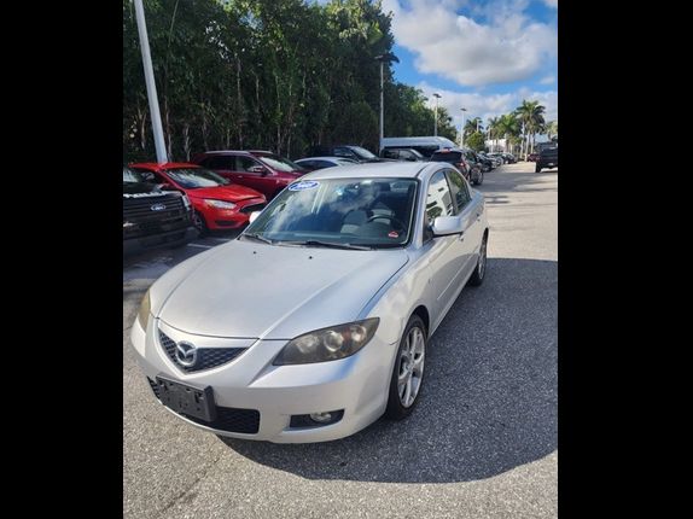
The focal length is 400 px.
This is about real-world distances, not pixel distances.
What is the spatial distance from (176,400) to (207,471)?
0.42 metres

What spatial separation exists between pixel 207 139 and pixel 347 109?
37.9ft

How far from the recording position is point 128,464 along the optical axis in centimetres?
213

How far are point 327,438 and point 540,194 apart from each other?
14614mm

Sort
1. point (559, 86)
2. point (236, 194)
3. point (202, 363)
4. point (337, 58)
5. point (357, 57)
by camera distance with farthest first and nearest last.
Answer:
1. point (357, 57)
2. point (337, 58)
3. point (236, 194)
4. point (202, 363)
5. point (559, 86)

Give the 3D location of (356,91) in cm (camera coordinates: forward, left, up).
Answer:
(2616, -65, 1079)

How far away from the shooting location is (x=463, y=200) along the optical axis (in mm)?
4171

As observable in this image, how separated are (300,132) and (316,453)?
20.5 metres

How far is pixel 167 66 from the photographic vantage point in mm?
13580

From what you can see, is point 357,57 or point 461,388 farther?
point 357,57

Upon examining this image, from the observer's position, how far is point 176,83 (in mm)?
14042

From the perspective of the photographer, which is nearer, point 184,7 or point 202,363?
point 202,363

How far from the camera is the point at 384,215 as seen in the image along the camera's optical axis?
2992 millimetres

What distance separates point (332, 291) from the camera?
2.14 metres

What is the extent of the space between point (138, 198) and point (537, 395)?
605cm

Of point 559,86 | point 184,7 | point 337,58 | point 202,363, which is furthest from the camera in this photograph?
point 337,58

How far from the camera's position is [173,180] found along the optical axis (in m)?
7.81

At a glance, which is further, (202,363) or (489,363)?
(489,363)

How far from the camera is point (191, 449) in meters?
2.21

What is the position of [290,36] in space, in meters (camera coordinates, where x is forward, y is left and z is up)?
(19.11, 2.63, 10.42)

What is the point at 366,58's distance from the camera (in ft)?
94.3

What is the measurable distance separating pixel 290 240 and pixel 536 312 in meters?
2.59

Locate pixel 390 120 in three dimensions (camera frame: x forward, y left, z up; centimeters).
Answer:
(3442, -371, 1176)
